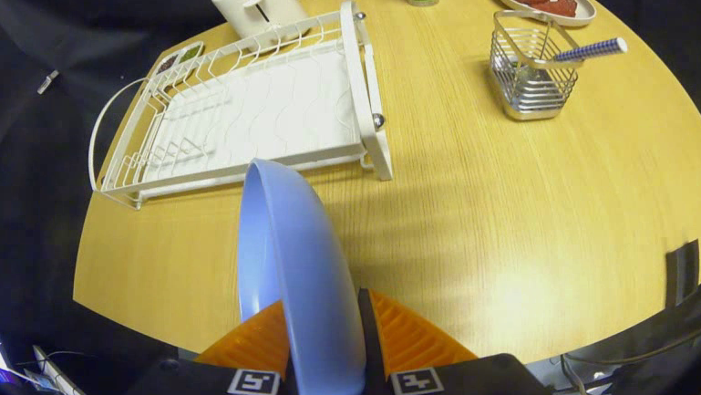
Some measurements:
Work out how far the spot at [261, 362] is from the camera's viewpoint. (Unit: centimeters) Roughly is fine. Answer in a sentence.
The spot at [261, 362] sits 8 centimeters from the camera.
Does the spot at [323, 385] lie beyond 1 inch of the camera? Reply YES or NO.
YES
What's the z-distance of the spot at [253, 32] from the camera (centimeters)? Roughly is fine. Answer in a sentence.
The distance between the lens and the spot at [253, 32] is 41 centimeters.
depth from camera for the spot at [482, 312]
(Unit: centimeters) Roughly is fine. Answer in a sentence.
The distance from the camera to the spot at [482, 312] is 23 centimeters.
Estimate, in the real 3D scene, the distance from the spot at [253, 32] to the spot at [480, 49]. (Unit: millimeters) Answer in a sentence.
Between the spot at [253, 32] and the spot at [480, 49], the distance is 365 millimeters.
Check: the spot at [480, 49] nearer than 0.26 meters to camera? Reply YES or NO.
NO
